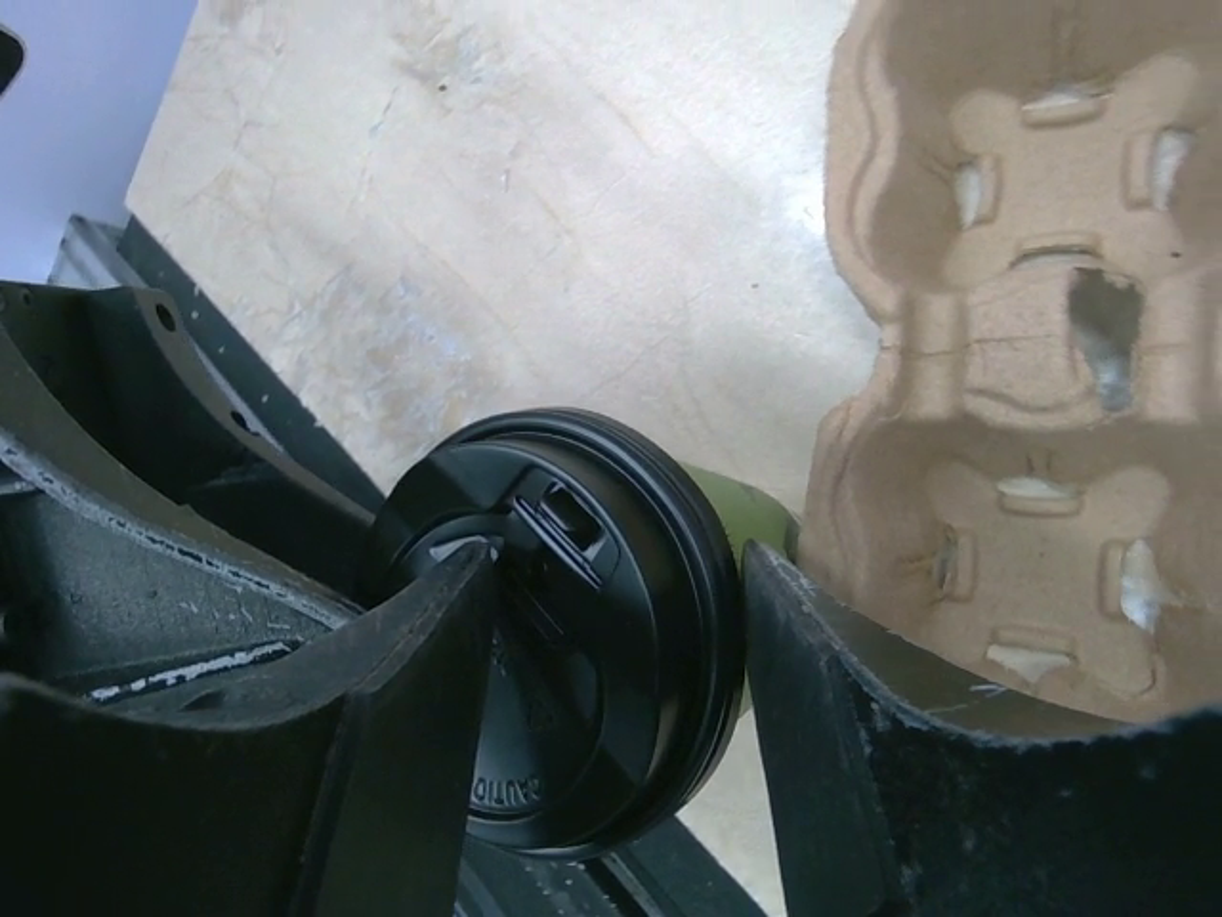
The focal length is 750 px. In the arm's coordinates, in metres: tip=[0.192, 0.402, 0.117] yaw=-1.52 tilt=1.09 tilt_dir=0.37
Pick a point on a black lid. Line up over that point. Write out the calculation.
Black lid: at (617, 654)
Where the gripper would land: (619, 560)
Offset right in the picture ≈ 0.010 m
Offset up in the picture ≈ -0.017 m
Picture right, in the arm's axes = (cos(yaw), sin(yaw)) = (cos(-1.52), sin(-1.52)) = (0.051, -0.999)
Picture up, in the arm's axes = (-sin(yaw), cos(yaw)) = (0.999, 0.051)
Move = offset right × picture right + offset up × picture up = 0.010 × (0.051, -0.999) + (-0.017) × (0.999, 0.051) = (-0.016, -0.011) m
Target = tip + move = (0.192, 0.402) + (-0.016, -0.011) = (0.176, 0.391) m
Distance to move = √((-0.016)² + (-0.011)²) = 0.019 m
Lined up already (within 0.02 m)? 0.019 < 0.02, so yes
